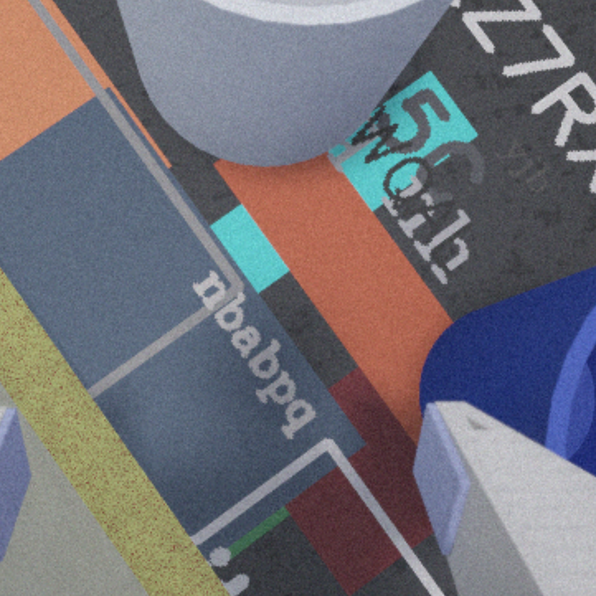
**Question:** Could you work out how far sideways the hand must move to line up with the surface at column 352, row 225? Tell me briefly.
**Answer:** Just about 0.040 m to the right.

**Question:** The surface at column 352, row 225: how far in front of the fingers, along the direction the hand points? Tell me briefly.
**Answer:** Still 0.099 m.

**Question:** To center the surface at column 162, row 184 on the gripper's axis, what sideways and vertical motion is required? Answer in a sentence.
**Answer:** You'd go 0.018 m to the left and 0.003 m up.

